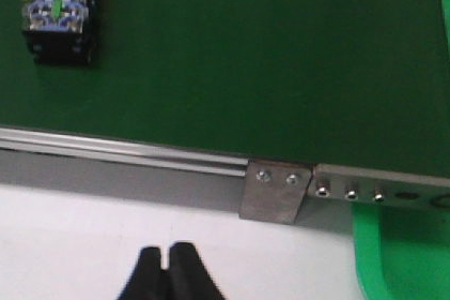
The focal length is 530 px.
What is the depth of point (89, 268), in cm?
31.2
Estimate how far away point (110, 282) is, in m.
0.307
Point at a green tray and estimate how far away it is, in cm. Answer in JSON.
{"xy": [434, 271], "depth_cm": 30.4}
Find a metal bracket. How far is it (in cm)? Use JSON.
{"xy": [275, 185], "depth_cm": 28.3}
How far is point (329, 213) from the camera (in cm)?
32.7
